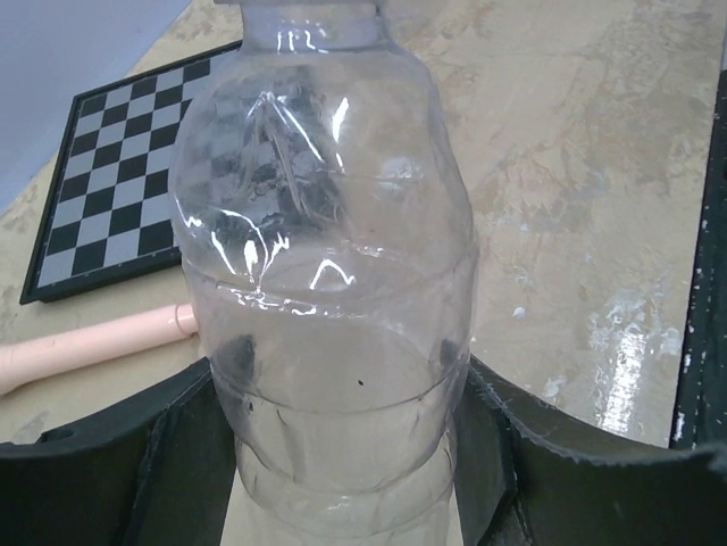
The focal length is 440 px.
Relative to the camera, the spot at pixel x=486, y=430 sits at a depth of 9.1 centimeters.
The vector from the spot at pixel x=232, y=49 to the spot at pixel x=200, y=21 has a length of 14.7 centimeters.
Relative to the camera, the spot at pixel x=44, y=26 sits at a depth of 54.9 centimeters.
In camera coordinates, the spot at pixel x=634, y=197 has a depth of 35.8 centimeters.
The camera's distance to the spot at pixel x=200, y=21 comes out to 64.6 centimeters.
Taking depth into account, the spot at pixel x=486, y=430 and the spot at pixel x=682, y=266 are 31.2 centimeters apart.
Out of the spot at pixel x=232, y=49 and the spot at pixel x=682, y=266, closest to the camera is the spot at pixel x=682, y=266.
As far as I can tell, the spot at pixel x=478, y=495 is 9.7 centimeters from the camera.
